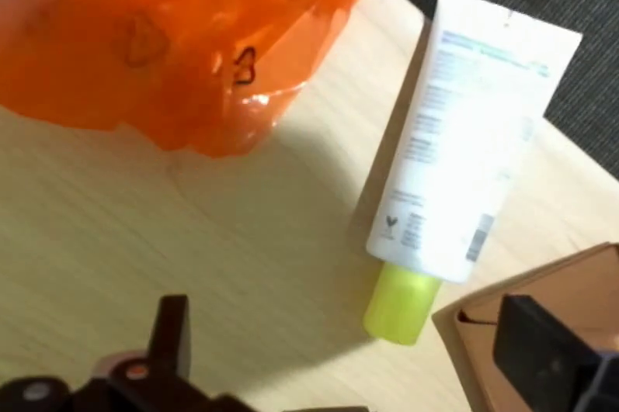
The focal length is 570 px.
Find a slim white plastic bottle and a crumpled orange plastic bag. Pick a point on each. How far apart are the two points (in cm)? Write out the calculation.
Slim white plastic bottle: at (457, 158), depth ≈ 19.9 cm
Crumpled orange plastic bag: at (142, 57), depth ≈ 20.2 cm
Gap across the image ≈ 11.6 cm
Depth gap = 20.2 − 19.9 = 0.3 cm
Distance = √(gap across the image² + depth gap²) = √(11.6² + 0.3²) = 11.6 cm
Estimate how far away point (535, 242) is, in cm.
22.7
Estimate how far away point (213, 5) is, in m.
0.198
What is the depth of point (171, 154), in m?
0.226
